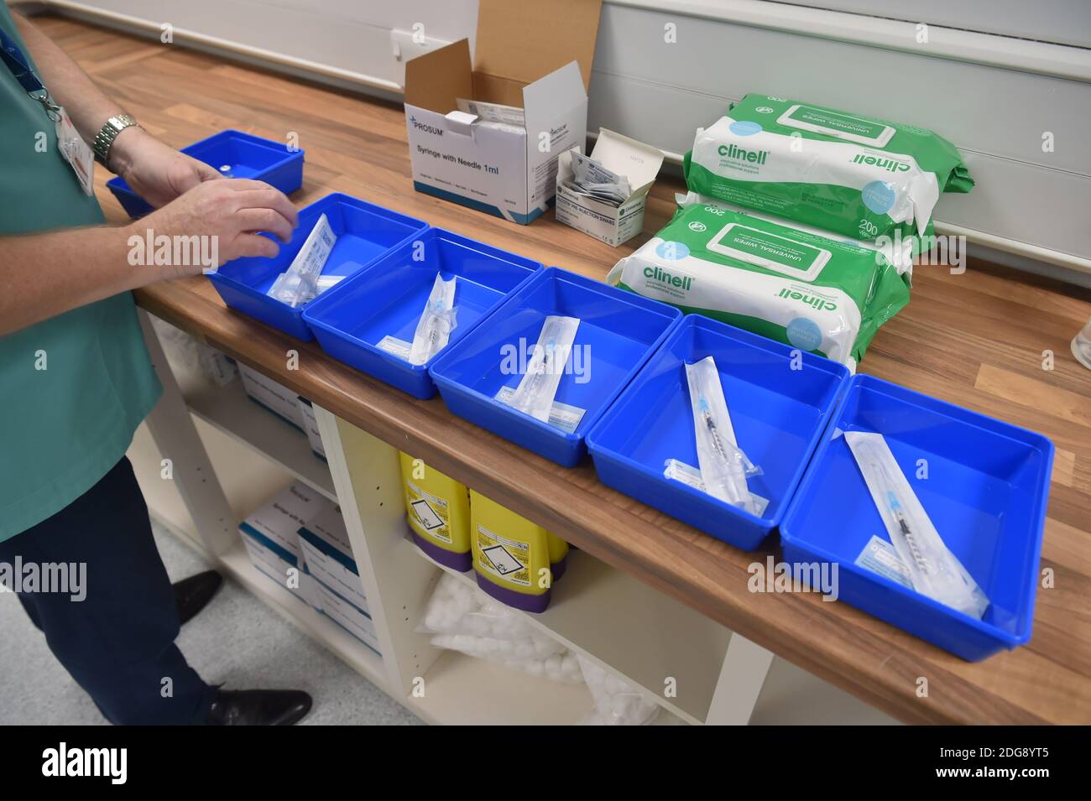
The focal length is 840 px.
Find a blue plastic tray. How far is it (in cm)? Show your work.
Location: (955, 501)
Endpoints: (830, 426), (1033, 598)
Apparent size = √((1033 − 830)² + (598 − 426)²) = 266 px
Real size ≈ 21.2 cm
Distance from the camera = focal length × real size / apparent size = 840 × 21.2 / 266 = 66.9 cm
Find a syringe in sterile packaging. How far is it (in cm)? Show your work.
Location: (915, 527)
Endpoints: (853, 432), (975, 617)
Apparent size = √((975 − 853)² + (617 − 432)²) = 222 px
Real size ≈ 17.1 cm
Distance from the camera = focal length × real size / apparent size = 840 × 17.1 / 222 = 64.7 cm
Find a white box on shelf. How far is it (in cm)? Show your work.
Location: (601, 210)
Endpoints: (582, 231), (640, 143)
Apparent size = √((640 − 582)² + (231 − 143)²) = 105 px
Real size ≈ 12.3 cm
Distance from the camera = focal length × real size / apparent size = 840 × 12.3 / 105 = 98.4 cm
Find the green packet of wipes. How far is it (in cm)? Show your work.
Location: (768, 278)
Endpoints: (622, 258), (899, 309)
Apparent size = √((899 − 622)² + (309 − 258)²) = 282 px
Real size ≈ 26.4 cm
Distance from the camera = focal length × real size / apparent size = 840 × 26.4 / 282 = 78.6 cm
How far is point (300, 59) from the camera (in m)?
1.397
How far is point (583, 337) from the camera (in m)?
0.830
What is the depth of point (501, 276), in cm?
88.6
